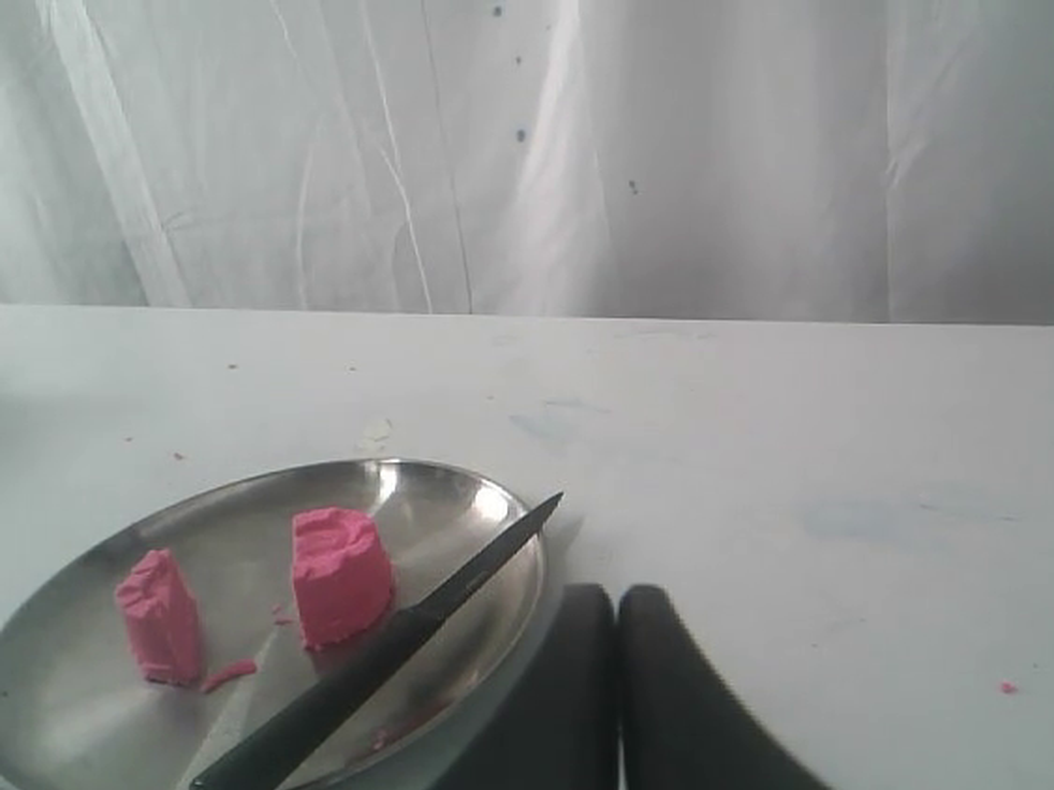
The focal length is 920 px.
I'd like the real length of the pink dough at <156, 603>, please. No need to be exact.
0.06 meters.
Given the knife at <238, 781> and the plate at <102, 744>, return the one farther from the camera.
The plate.
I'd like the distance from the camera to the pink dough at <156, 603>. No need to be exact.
0.40 meters.
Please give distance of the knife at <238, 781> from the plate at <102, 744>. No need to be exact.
0.10 meters.
